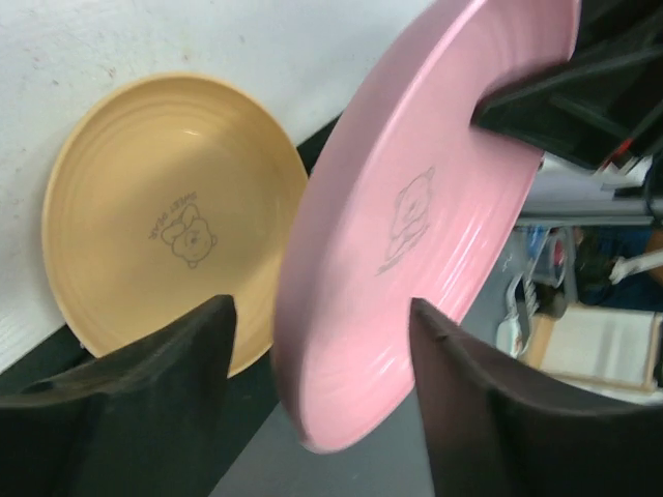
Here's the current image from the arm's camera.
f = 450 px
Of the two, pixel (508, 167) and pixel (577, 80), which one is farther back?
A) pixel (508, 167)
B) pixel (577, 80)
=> A) pixel (508, 167)
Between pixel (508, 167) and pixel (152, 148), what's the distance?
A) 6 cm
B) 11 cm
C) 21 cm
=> C) 21 cm
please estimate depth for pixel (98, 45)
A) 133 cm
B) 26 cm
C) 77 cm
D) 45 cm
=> B) 26 cm
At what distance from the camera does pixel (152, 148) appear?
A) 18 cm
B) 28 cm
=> B) 28 cm
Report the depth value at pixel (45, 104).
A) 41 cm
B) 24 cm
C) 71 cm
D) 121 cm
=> B) 24 cm
